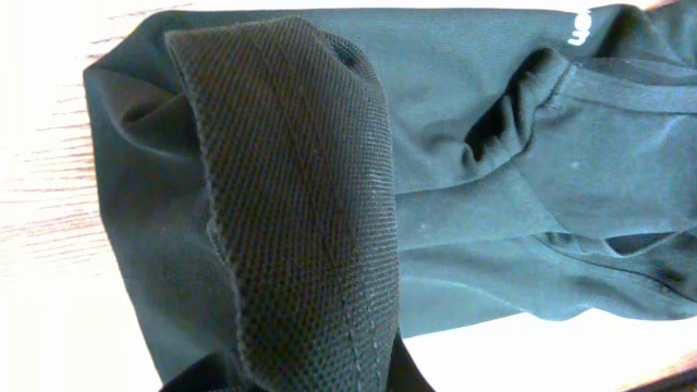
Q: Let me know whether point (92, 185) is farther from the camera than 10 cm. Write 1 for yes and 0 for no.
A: 1
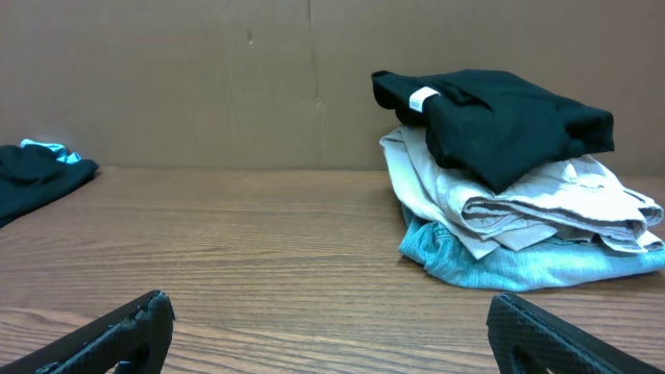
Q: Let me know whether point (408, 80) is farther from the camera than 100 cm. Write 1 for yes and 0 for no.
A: 0
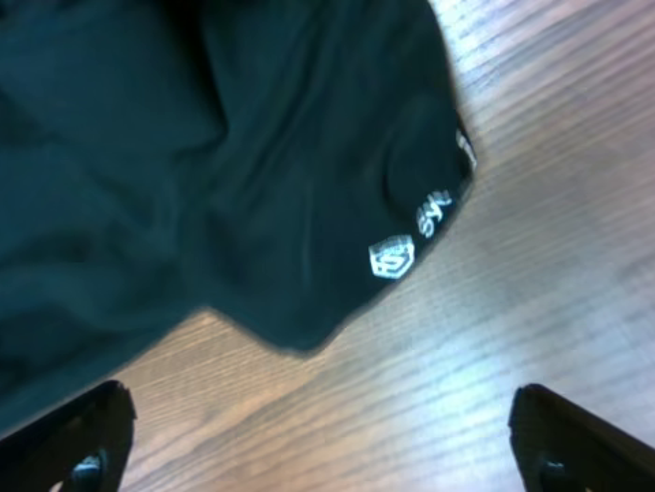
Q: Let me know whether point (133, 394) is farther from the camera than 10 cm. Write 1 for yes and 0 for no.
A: 1
